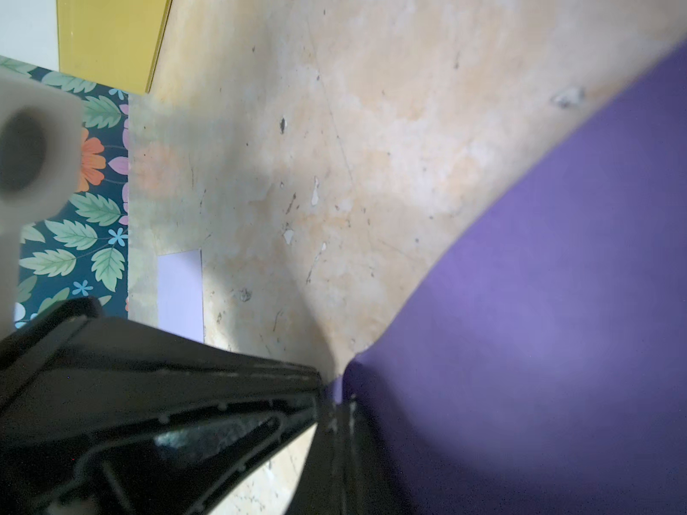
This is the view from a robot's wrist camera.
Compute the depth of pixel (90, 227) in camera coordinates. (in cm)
Roughly 51.5 centimetres.
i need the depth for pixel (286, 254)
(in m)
The camera is 0.129 metres from pixel (286, 254).
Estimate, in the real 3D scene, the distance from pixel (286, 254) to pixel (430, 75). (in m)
I get 0.083 metres.
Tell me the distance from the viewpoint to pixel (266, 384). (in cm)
The depth is 9.1 centimetres.
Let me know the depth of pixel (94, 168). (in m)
Roughly 0.506 metres.
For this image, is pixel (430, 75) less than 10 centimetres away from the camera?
yes
